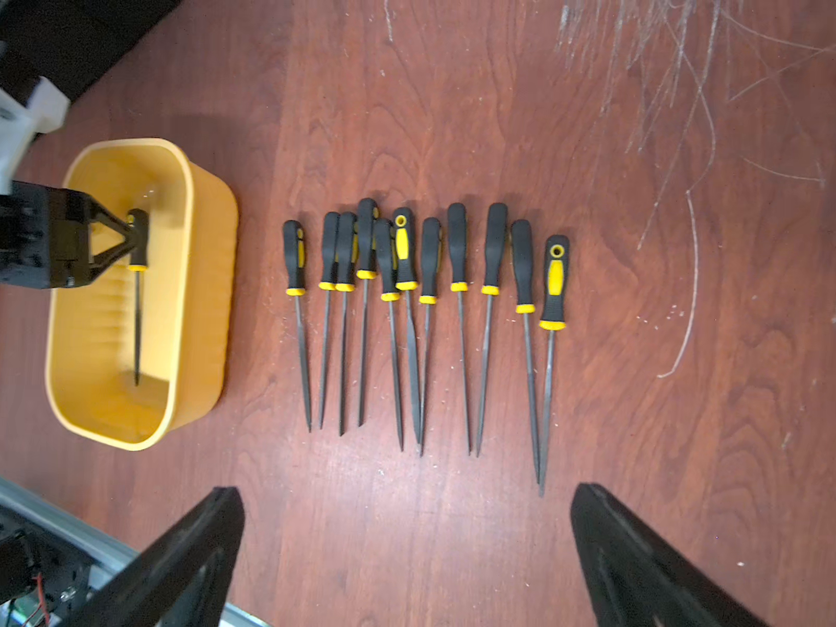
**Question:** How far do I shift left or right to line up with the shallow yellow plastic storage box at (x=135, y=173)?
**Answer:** 27.2 centimetres left

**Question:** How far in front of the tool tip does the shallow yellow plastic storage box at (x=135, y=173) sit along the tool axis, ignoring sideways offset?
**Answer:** 29.8 centimetres

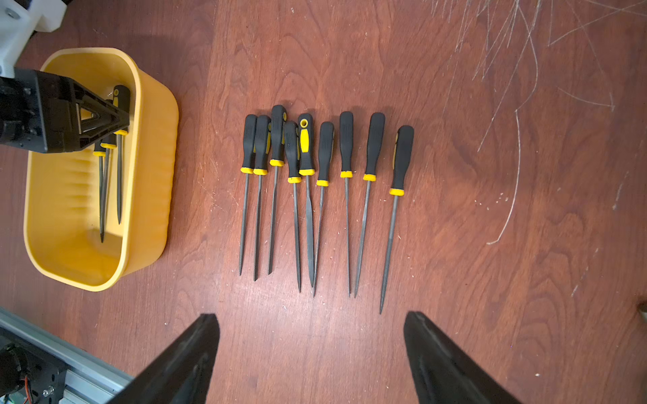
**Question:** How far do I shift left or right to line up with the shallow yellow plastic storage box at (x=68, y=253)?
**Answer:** 32.4 centimetres left

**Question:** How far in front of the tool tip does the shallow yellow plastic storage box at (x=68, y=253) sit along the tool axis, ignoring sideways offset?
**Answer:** 17.2 centimetres

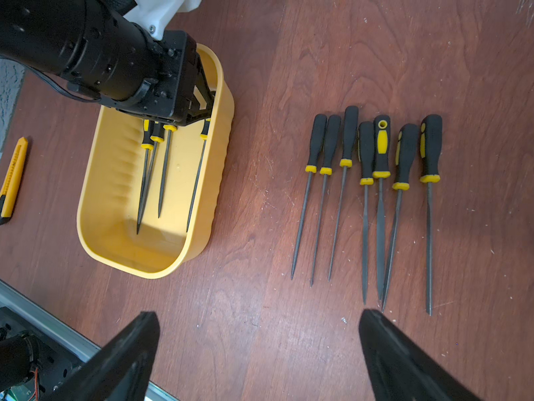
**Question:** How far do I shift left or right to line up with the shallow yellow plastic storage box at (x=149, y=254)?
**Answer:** 14.3 centimetres left

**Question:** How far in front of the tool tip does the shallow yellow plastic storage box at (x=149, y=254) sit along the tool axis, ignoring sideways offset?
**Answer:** 16.2 centimetres

